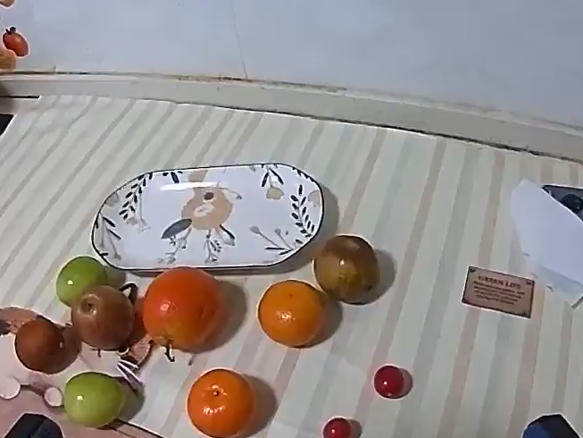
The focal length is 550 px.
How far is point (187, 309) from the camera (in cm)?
50.8
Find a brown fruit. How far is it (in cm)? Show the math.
Pixel: (347, 269)
Opposite edges: (346, 234), (346, 301)
Span in the image = 301 - 234 = 67 px
Real span ≈ 6.5 cm
Depth = focal length * real span / span in the image = 550 * 6.5 / 67 = 53.4 cm
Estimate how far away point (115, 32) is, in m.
0.750
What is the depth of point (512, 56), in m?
0.583
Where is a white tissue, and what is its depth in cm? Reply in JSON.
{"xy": [565, 256], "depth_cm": 52.6}
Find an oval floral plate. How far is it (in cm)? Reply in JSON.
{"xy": [194, 216], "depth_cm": 64.8}
